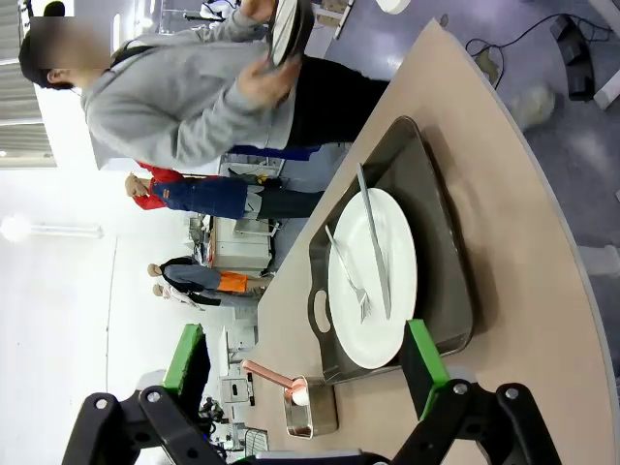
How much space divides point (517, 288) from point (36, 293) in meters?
5.676

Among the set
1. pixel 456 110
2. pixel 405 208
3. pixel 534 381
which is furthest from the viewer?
pixel 405 208

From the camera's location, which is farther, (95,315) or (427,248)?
(95,315)

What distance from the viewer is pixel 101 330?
4226mm

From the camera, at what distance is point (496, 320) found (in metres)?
0.294

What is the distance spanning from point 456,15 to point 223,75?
137.4 centimetres

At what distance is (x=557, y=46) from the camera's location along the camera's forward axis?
90.3 cm

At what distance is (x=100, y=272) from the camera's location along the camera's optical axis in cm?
457.3

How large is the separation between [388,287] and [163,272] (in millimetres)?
4206

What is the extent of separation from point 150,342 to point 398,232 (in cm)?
491.5

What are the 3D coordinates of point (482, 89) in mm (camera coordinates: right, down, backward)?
(181, -157, -318)

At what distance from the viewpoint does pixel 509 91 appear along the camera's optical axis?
1.158 m

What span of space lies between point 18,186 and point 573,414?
19.610ft

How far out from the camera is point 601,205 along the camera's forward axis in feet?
2.697

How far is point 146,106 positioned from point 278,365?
2.604ft

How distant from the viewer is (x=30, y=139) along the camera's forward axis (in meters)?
3.580

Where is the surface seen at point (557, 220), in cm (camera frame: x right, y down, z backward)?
(19.9, -1.5, -23.6)

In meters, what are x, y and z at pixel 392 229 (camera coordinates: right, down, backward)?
(0.105, -0.012, -0.444)

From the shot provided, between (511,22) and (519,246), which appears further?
(511,22)

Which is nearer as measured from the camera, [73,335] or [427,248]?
[427,248]

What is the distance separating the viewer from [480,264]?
12.65 inches

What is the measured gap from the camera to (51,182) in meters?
4.132

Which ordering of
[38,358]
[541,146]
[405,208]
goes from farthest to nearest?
[38,358], [541,146], [405,208]
